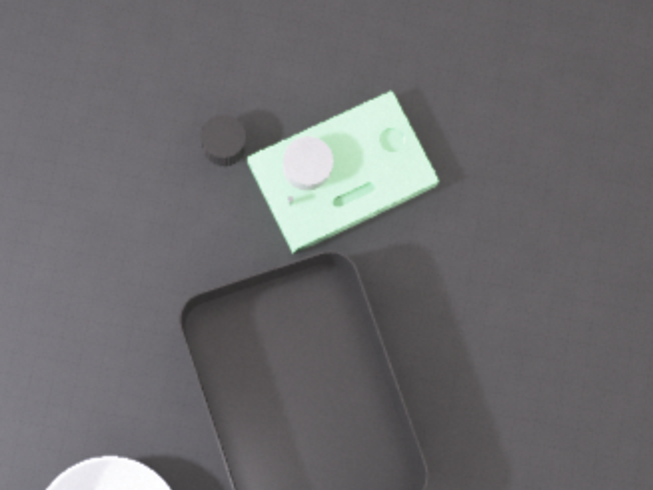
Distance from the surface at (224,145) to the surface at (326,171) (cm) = 7.9
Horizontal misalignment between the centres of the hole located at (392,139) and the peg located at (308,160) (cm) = 6.8
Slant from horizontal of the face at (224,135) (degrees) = 0
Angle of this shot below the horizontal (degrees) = 78
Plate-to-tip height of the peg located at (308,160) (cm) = 1.8
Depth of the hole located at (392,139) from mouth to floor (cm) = 0.6
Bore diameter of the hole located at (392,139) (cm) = 1.9
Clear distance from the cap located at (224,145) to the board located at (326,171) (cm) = 0.6
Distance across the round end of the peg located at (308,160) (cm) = 3.7
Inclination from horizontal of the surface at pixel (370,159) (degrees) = 1
